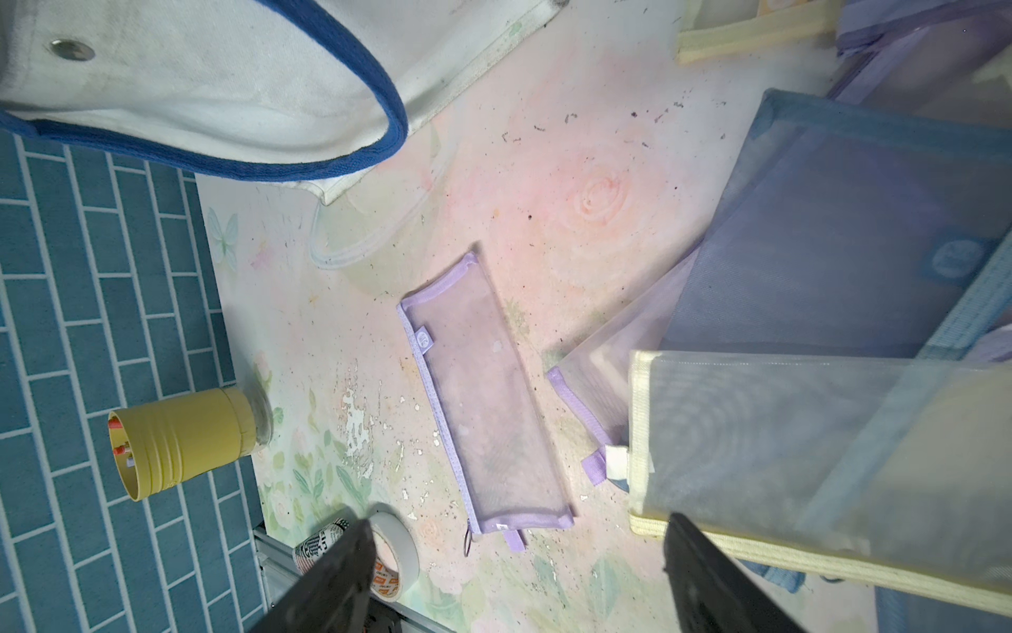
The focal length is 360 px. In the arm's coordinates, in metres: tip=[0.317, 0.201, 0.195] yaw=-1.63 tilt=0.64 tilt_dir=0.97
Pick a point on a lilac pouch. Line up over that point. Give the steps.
Lilac pouch: pixel (451, 315)
Where the gripper would land: (642, 387)
Error right in the image ≈ -0.184 m
Error up in the image ≈ 0.025 m
Image right, in the arm's axes = (cos(yaw), sin(yaw)) = (cos(-1.63), sin(-1.63)) = (-0.059, -0.998)
Image up, in the arm's axes = (-sin(yaw), cos(yaw)) = (0.998, -0.059)
Move = error right × image right + error up × image up = -0.184 × (-0.059, -0.998) + 0.025 × (0.998, -0.059) = (0.036, 0.182) m
Goal = tip + move = (0.317, 0.201) + (0.036, 0.182) = (0.353, 0.383) m
Distance to move = √(0.036² + 0.182²) = 0.186 m
Lined up to begin with (within 0.02 m)? 0.186 ≥ 0.02, so no
